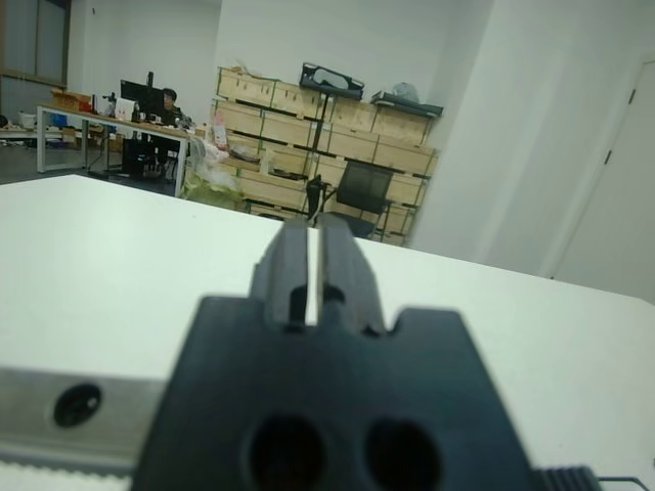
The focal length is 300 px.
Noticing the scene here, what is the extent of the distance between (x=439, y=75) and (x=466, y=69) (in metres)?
0.510

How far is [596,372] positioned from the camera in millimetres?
346

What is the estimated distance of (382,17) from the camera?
2639 mm

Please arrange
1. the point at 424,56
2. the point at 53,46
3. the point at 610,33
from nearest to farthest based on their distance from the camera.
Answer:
the point at 610,33, the point at 424,56, the point at 53,46

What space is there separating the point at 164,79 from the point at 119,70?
2.246ft

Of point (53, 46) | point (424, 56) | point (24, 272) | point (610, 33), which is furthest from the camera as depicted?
point (53, 46)

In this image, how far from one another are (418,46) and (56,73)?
4763mm

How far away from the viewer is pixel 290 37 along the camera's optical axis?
107.38 inches

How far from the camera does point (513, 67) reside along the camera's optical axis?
2065 mm

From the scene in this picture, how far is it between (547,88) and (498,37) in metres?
0.490

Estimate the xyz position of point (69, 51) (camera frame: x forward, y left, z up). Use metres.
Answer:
(4.135, 3.434, 2.771)

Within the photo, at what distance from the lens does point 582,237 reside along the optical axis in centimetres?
207.0

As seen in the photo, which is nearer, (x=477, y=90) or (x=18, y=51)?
(x=477, y=90)

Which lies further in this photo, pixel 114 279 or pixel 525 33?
pixel 525 33

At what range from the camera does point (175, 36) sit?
13.108 feet

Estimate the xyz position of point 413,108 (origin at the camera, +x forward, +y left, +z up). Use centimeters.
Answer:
(251.3, -84.8, 115.8)

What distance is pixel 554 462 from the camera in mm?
216

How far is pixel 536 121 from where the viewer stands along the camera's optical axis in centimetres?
212.9

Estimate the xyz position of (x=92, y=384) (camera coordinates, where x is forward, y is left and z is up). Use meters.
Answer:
(0.055, 0.041, -0.025)

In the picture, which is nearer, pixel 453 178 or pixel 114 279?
pixel 114 279

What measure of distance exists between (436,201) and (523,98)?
2.944 ft

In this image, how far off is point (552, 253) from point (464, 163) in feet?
3.101

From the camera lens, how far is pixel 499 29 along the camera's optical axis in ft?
6.546
